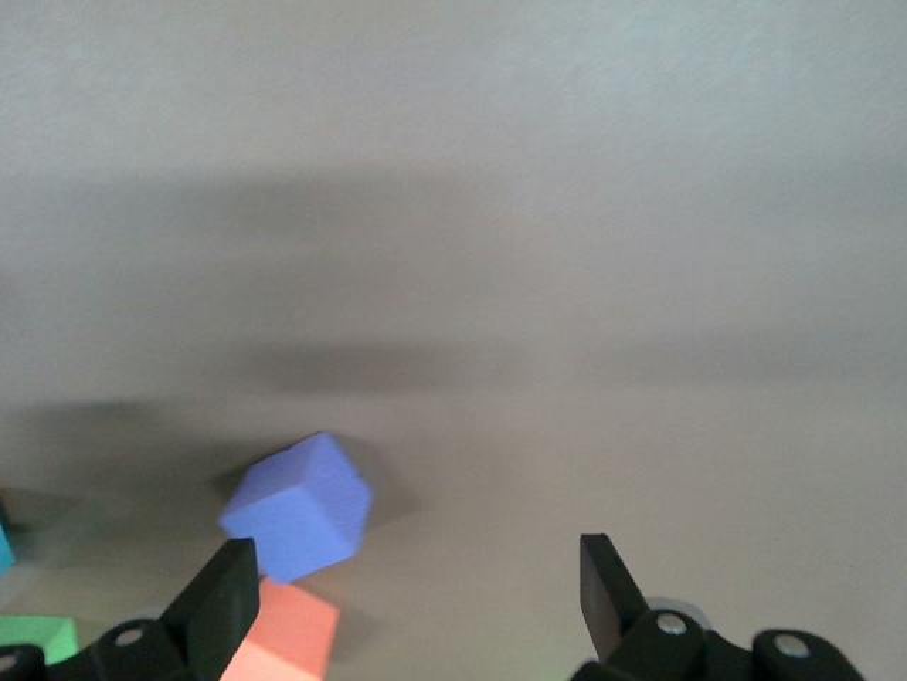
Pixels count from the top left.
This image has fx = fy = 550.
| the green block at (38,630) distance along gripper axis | 23.5 cm |
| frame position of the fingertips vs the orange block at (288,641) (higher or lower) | Higher |
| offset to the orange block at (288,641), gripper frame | Left by 10.3 cm, down by 16.9 cm and forward by 19.3 cm |
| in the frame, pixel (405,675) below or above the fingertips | Below |
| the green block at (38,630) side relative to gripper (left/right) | Left |
